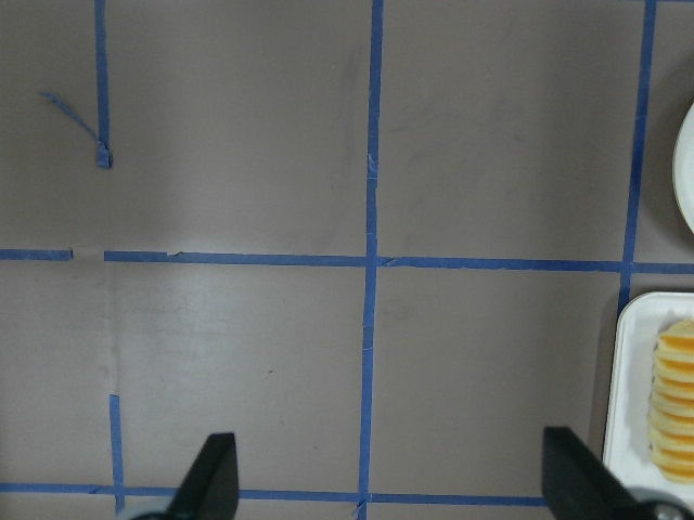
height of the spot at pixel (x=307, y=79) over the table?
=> about 0.0 cm
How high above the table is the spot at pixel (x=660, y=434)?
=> about 2.7 cm
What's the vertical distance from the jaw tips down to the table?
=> about 31.4 cm
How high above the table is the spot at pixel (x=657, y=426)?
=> about 2.6 cm
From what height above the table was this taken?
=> about 46.4 cm
